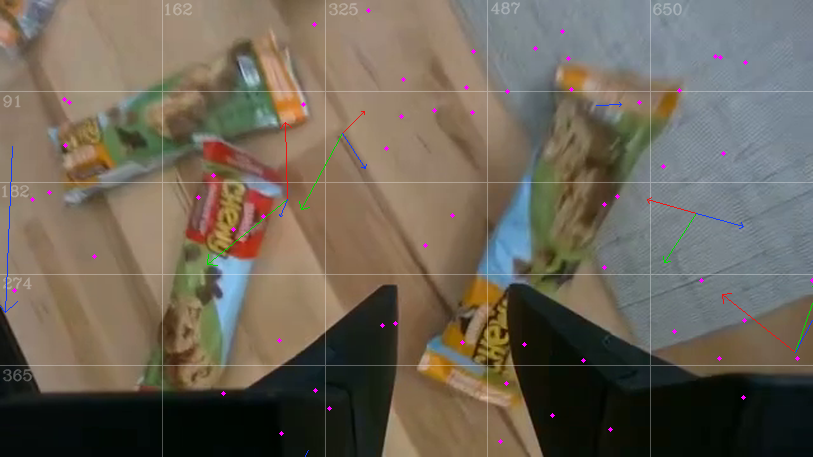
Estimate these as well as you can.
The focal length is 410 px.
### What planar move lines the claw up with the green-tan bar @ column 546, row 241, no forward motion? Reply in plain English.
3.6 centimetres to the right and 0.1 centimetres up in the gripper frame.

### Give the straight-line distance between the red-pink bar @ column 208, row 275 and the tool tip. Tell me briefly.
About 11.9 centimetres straight-line.

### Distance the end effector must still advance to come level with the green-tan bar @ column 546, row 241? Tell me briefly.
3.9 centimetres or so.

